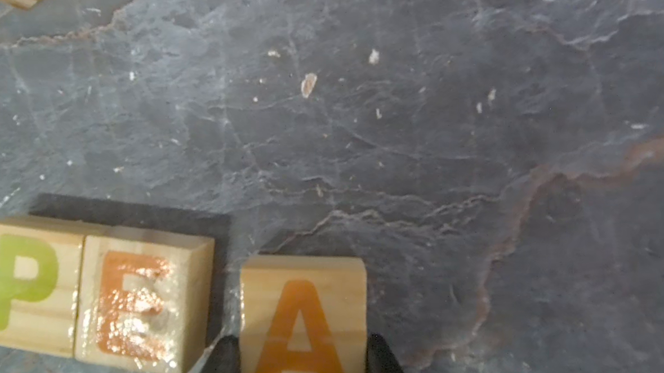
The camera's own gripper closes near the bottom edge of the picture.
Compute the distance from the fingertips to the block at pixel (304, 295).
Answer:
Approximately 2.2 centimetres.
